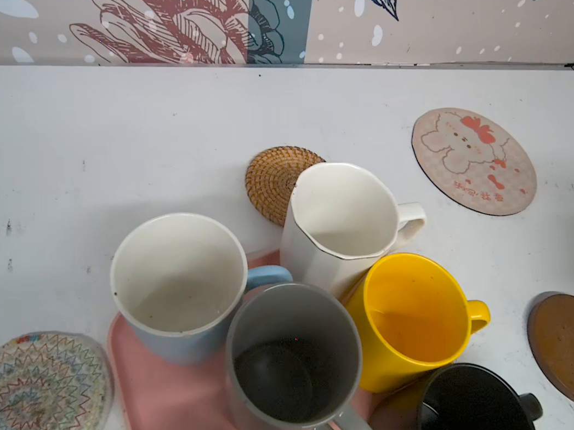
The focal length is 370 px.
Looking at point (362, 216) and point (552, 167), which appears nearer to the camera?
point (362, 216)

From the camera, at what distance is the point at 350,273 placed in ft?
0.871

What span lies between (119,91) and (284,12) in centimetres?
24.0

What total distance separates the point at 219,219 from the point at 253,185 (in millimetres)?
54

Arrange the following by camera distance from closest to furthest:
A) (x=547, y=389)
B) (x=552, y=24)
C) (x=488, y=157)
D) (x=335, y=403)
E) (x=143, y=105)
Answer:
(x=335, y=403)
(x=547, y=389)
(x=143, y=105)
(x=488, y=157)
(x=552, y=24)

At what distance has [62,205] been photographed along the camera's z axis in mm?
367

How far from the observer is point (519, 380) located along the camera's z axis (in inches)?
13.45

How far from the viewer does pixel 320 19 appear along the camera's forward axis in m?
0.553

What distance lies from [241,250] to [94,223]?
19.1cm

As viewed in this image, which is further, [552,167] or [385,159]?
[552,167]

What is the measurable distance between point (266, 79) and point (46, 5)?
26.2cm

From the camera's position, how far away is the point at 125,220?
0.368 metres

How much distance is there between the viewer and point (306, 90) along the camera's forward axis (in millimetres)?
524

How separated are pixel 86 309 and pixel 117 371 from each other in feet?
0.207

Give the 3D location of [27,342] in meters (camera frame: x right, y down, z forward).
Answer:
(-0.203, 0.095, 0.290)

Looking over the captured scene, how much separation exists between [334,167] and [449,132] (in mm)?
306

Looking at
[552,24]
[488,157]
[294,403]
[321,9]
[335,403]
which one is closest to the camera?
[335,403]

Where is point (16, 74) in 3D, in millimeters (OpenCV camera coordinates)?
(-308, -147, 450)

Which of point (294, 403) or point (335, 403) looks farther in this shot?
point (294, 403)

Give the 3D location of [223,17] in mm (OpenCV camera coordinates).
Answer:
(-82, -241, 517)

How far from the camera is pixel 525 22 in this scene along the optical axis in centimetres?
63.7

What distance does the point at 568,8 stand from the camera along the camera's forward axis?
63.4cm

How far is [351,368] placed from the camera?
21.7cm
